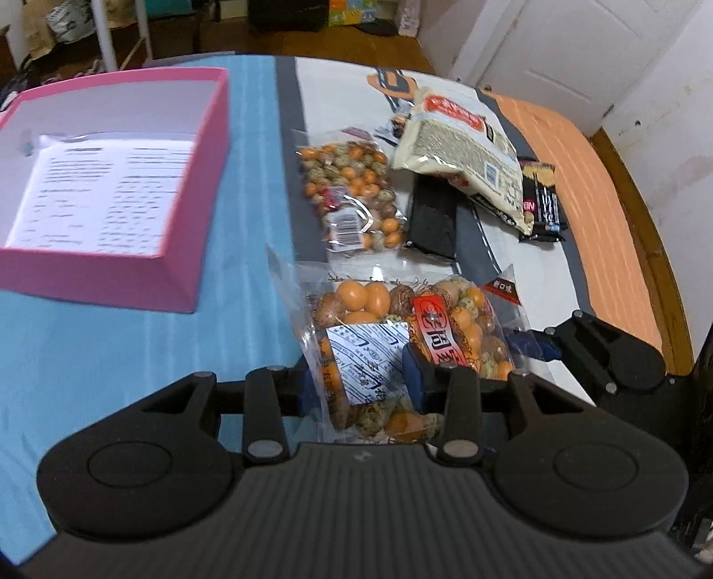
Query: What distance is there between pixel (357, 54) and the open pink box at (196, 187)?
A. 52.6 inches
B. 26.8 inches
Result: A.
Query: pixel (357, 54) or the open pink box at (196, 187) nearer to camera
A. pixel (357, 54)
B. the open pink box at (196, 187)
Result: B.
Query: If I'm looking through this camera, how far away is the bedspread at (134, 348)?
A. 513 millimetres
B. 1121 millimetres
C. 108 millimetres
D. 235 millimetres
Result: D.
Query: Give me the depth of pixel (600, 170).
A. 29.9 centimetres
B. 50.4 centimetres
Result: B.
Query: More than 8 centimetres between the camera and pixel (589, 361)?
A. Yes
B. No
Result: A.
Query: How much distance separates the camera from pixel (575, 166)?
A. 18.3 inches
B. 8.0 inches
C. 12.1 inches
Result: A.
